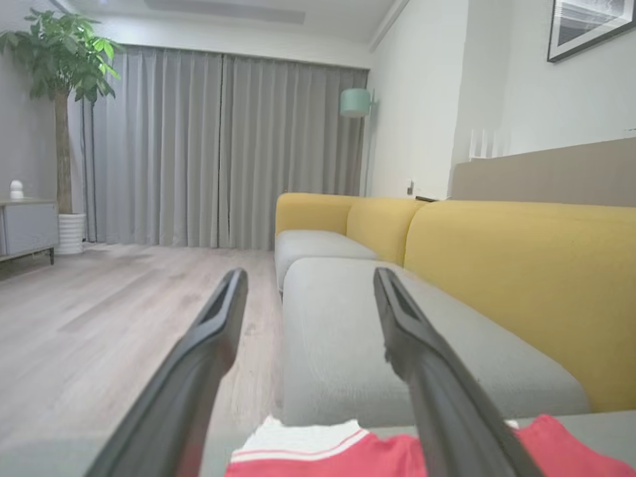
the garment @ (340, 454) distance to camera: 1.1 ft.
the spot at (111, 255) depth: 9.2 ft.
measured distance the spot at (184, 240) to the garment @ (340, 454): 11.4 ft.
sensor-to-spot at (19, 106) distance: 7.7 ft.
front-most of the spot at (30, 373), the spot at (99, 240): The spot at (30, 373).
